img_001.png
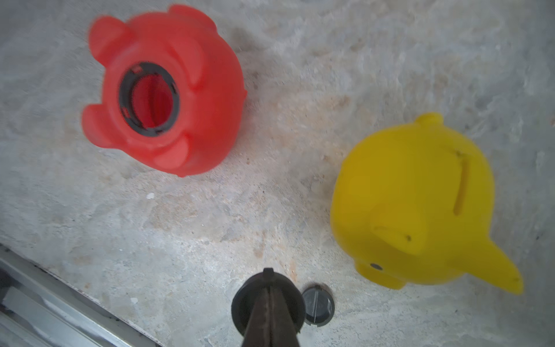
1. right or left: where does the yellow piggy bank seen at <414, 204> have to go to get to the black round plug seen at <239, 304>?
left
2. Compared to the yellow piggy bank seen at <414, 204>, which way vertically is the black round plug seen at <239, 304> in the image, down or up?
down
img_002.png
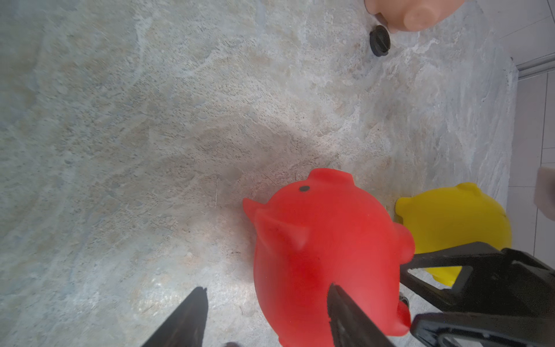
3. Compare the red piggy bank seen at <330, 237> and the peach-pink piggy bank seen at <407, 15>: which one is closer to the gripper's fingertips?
the red piggy bank
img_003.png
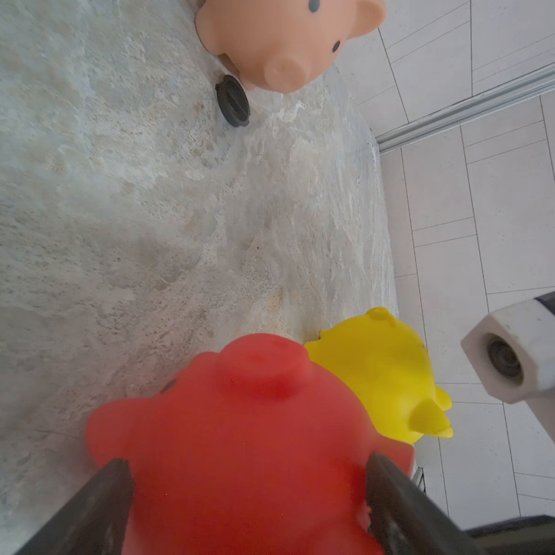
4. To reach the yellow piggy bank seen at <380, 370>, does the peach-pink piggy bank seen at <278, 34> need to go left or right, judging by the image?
right
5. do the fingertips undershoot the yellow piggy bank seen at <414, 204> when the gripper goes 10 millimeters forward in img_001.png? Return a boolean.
true
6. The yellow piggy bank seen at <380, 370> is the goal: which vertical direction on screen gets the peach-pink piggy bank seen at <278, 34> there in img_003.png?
down
